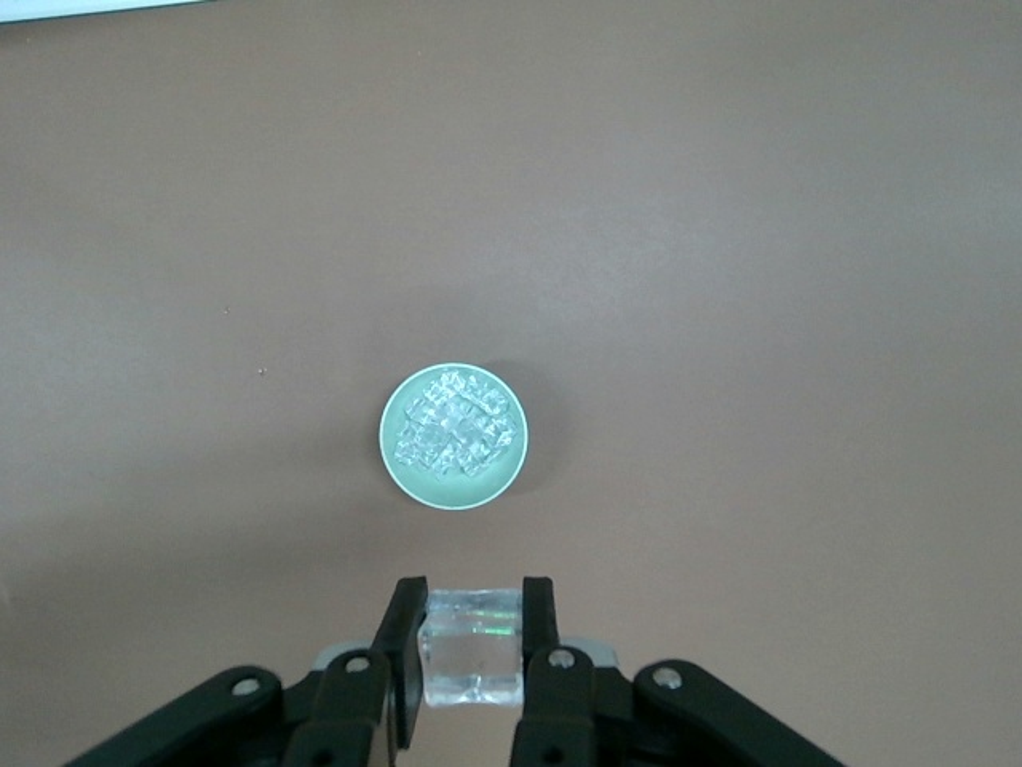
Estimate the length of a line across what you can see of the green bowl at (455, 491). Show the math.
True size ≈ 13.5 cm
Edges: (421, 371), (486, 502)
Apparent size = √((486 - 421)² + (502 - 371)²) = 146 px
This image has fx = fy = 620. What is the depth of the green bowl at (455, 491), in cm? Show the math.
Distance = focal length · true size / apparent size = 620 · 13.5 / 146 = 57.3 cm
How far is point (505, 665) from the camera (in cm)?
14.0
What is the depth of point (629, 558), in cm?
62.3
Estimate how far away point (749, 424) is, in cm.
61.4
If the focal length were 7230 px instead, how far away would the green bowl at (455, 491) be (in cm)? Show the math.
Distance = focal length · true size / apparent size = 7230 · 13.5 / 146 = 668.5 cm
